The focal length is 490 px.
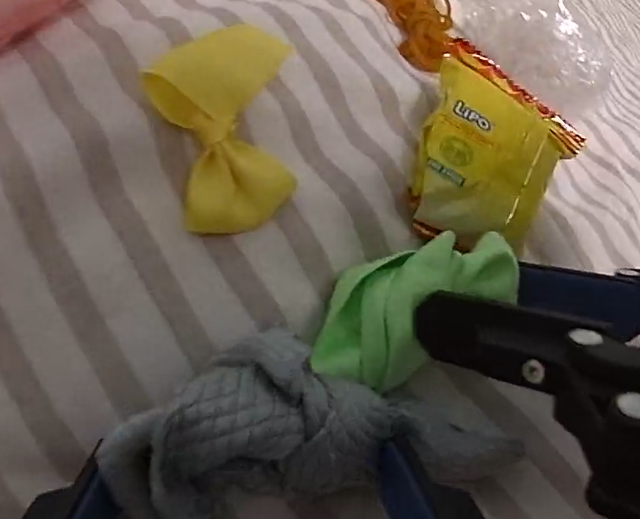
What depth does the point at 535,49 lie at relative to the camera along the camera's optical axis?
201mm

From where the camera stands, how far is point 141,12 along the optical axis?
0.157 meters

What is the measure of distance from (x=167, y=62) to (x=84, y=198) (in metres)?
0.045

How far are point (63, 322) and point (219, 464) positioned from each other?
5.2 centimetres

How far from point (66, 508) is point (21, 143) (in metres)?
0.100

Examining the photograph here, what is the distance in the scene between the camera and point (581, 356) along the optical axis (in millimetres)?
81

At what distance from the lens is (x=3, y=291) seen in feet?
0.330

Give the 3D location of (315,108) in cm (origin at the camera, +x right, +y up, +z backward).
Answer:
(0.0, 5.3, -16.4)

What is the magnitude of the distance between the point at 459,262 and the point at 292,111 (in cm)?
7.5

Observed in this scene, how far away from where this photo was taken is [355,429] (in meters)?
0.104

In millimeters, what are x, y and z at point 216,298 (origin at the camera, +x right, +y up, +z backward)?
(-27, -10, -124)

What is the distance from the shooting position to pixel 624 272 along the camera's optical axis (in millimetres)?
131

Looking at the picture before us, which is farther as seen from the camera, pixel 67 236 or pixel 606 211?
pixel 606 211

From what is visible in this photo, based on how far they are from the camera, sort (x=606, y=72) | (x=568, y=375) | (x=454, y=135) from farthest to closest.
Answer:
(x=606, y=72) → (x=454, y=135) → (x=568, y=375)

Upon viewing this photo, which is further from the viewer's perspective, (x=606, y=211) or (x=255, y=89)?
(x=606, y=211)

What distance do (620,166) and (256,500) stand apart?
0.271 meters

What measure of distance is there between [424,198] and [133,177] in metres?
0.092

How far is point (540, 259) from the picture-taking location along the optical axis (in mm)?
178

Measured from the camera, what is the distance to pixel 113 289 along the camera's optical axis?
0.372ft

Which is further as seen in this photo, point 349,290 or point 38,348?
point 349,290

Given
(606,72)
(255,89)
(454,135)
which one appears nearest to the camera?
(255,89)

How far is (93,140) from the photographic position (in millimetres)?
125

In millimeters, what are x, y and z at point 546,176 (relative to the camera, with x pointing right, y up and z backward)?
(87, 34, -170)
